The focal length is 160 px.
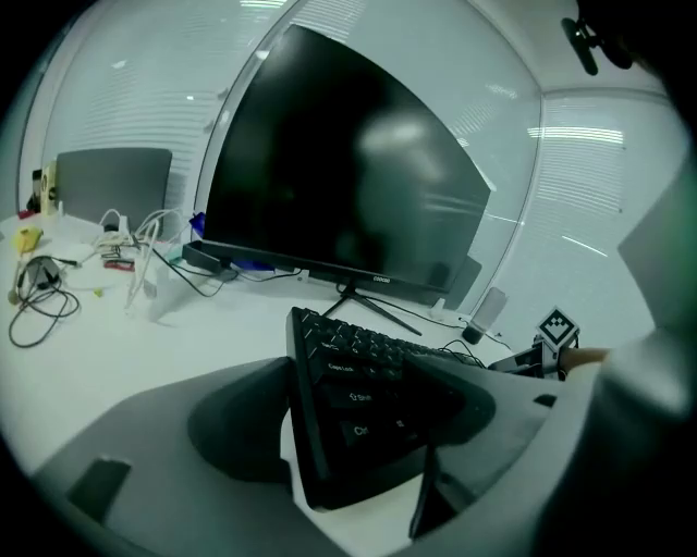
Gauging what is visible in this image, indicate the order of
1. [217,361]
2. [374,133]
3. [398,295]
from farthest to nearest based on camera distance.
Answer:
1. [398,295]
2. [374,133]
3. [217,361]

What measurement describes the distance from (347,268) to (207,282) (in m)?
0.285

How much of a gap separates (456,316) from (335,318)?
1.997 ft

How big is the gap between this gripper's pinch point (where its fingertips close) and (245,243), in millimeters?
196

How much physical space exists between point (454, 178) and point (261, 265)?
18.37 inches

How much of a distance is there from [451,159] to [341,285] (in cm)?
41.8

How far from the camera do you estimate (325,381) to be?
85 mm

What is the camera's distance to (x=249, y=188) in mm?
170

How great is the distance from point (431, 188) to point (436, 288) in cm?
27.1

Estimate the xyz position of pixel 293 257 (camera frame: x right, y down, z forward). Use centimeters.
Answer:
(-8.1, -3.2, 23.4)

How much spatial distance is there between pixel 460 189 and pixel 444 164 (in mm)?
84

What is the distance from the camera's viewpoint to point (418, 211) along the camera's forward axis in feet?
0.968

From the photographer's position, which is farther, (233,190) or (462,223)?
(462,223)

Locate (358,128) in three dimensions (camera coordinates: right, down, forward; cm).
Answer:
(1.5, -21.5, 18.6)

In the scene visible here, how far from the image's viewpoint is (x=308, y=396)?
0.248ft

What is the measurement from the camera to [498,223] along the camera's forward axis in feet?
1.891

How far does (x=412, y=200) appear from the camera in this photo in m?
0.278

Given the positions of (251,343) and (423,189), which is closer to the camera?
(251,343)

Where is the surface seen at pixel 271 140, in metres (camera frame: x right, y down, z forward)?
(-0.093, -0.168, 0.154)

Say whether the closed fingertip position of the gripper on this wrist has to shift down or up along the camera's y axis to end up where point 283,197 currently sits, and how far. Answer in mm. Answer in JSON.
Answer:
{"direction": "up", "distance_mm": 159}

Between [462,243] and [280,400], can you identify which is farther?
[462,243]

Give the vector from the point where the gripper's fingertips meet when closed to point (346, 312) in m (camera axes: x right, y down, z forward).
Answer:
(-0.011, 0.025, 0.262)

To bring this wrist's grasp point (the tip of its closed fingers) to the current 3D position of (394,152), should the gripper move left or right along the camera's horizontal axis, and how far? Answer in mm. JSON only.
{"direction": "right", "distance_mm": 68}

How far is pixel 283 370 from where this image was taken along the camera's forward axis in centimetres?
8.9

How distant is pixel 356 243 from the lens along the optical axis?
0.269 m

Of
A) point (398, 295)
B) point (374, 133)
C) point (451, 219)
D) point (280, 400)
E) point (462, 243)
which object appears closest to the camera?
point (280, 400)

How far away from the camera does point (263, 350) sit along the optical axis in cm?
20.8
